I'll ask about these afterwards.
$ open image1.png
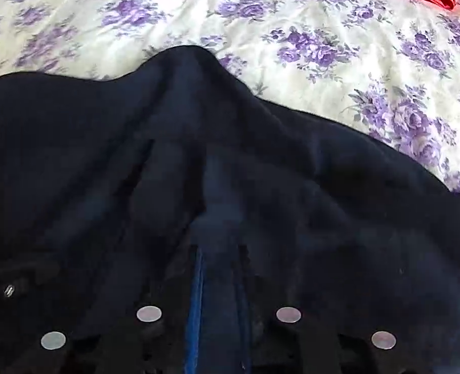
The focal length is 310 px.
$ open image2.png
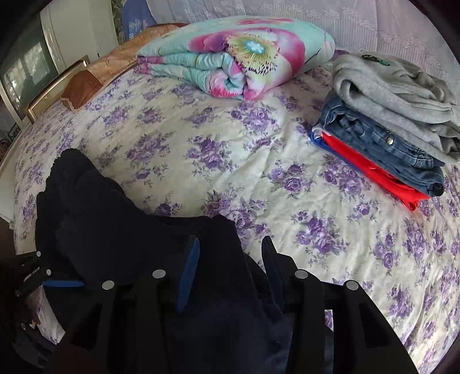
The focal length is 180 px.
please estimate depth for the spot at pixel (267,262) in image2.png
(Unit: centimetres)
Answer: around 10.2cm
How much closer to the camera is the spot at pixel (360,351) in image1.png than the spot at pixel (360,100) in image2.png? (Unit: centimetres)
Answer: 6.0cm
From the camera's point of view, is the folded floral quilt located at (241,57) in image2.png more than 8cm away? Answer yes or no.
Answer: yes
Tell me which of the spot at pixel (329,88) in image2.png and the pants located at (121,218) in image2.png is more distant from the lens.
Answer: the spot at pixel (329,88) in image2.png
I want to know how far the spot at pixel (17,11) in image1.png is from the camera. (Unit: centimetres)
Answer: around 28.3cm
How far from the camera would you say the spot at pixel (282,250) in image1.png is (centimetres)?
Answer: around 15.4cm
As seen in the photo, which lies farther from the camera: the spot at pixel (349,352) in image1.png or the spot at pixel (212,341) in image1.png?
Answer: the spot at pixel (212,341) in image1.png
